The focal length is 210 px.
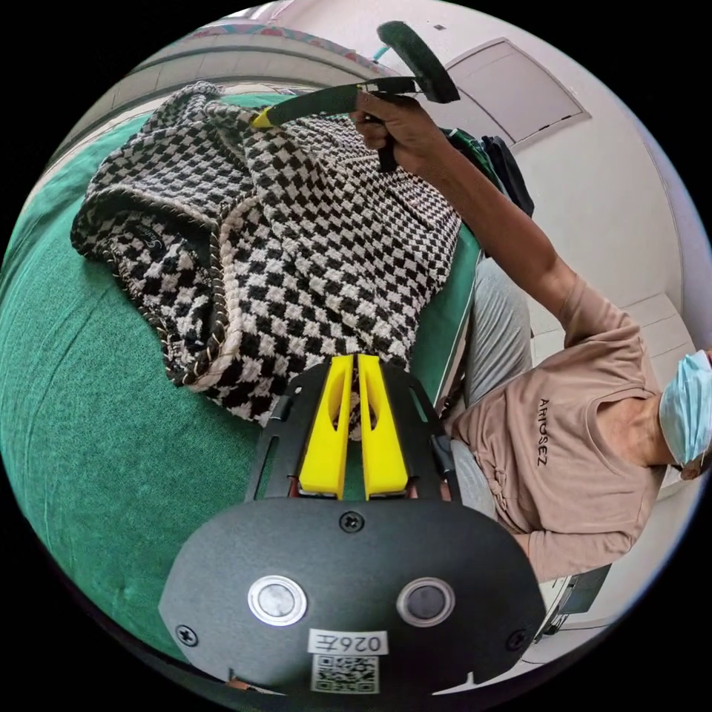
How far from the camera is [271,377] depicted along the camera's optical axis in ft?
0.405

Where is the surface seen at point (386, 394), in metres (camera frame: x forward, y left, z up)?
(0.097, -0.013, -0.014)

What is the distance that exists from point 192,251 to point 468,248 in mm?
555

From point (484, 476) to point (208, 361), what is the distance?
434mm

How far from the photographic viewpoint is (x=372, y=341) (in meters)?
0.165

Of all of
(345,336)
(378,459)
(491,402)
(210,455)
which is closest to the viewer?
(378,459)

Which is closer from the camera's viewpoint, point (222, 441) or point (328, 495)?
point (328, 495)

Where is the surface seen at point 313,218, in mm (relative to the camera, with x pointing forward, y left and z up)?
(170, 44, 139)

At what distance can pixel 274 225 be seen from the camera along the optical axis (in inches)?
5.85

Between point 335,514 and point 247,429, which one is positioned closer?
point 335,514

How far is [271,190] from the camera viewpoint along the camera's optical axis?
0.143 meters

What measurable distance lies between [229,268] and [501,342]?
49.0 cm

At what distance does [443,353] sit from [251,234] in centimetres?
26.9

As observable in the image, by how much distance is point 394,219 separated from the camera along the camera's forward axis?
281mm

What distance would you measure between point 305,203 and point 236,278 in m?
0.110

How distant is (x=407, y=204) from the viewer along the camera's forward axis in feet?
0.967

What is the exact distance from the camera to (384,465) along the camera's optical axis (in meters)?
0.069

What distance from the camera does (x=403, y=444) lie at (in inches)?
2.97

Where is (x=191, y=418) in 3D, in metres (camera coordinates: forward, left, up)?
(0.109, 0.110, -0.036)

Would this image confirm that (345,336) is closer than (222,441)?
No

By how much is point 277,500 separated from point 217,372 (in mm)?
74

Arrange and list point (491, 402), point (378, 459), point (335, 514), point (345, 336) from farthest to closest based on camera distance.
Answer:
point (491, 402)
point (345, 336)
point (378, 459)
point (335, 514)

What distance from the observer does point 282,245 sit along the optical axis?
0.495 ft
